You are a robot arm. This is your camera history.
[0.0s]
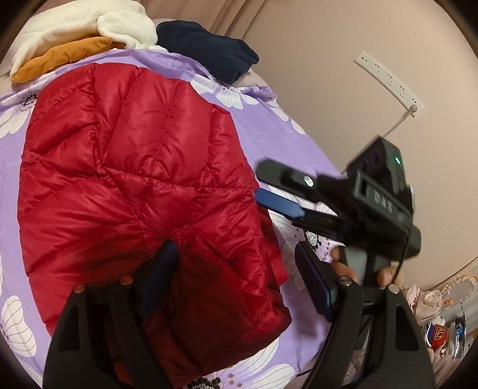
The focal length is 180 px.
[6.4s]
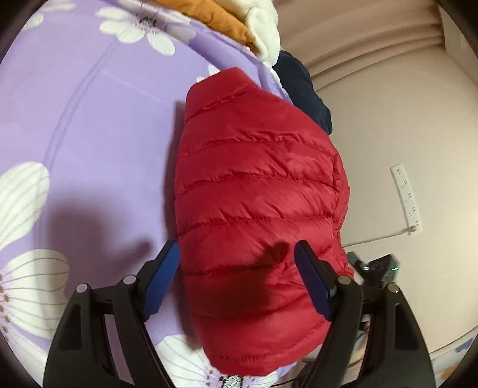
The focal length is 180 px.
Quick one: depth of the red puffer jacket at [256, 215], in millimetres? 129mm
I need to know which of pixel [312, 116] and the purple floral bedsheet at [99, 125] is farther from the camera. pixel [312, 116]
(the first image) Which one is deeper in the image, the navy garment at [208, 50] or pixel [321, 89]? pixel [321, 89]
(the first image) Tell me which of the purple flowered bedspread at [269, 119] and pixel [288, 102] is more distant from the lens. pixel [288, 102]
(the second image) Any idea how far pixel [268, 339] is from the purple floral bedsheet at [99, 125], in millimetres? 247mm
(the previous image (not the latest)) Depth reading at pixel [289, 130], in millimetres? 504mm
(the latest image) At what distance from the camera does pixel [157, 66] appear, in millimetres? 223mm
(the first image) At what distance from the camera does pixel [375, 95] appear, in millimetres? 604mm
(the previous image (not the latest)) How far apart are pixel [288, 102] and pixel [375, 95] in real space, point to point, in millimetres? 546mm
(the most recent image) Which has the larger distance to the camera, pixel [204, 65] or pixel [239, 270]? pixel [204, 65]
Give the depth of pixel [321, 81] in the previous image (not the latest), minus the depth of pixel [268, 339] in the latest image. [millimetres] 703mm
